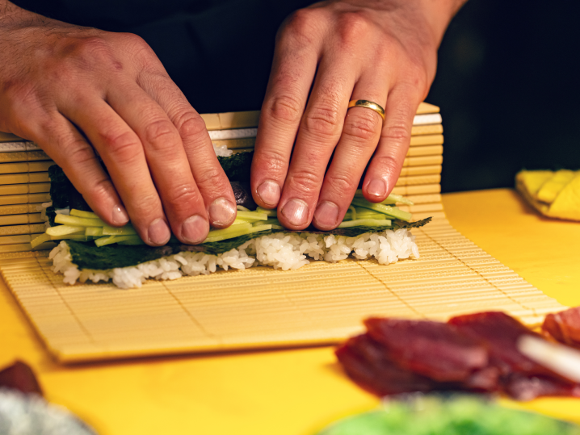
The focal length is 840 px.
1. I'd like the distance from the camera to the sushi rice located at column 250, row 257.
~46.3 cm
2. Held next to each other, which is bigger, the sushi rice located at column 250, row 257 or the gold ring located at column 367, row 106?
the sushi rice
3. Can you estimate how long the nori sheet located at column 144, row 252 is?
~19.8 cm
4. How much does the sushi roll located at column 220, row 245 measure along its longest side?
~21.5 cm
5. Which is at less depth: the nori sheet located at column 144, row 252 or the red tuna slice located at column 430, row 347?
the red tuna slice
